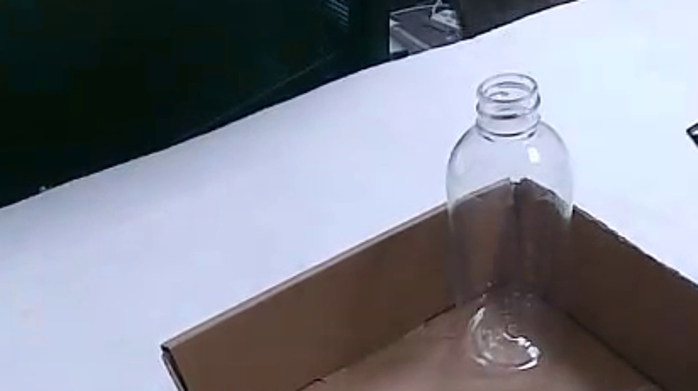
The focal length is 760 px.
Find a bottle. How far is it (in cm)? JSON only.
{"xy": [509, 171], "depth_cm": 24.9}
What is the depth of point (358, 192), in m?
0.416
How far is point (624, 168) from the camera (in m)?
0.398
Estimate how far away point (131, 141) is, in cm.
61.5
